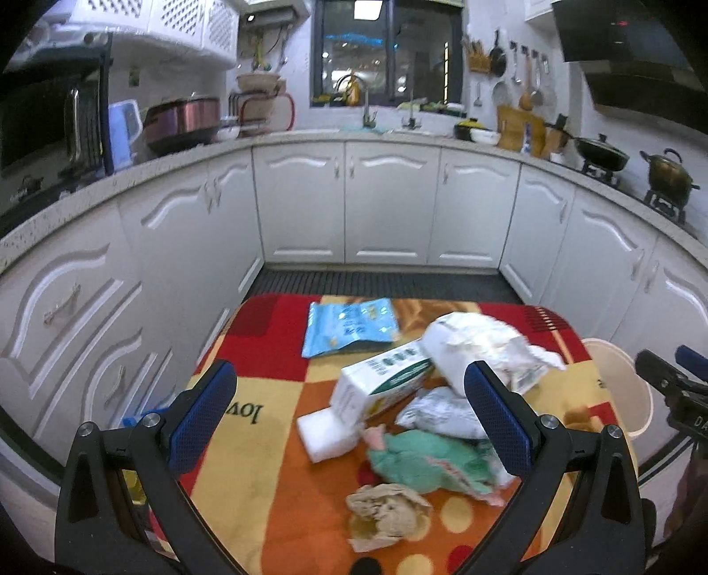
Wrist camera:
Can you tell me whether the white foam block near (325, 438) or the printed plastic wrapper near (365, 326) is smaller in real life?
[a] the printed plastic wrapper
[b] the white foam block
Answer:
b
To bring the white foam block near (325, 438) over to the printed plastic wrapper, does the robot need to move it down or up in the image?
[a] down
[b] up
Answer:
b
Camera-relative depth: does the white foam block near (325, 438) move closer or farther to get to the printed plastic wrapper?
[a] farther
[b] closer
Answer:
a
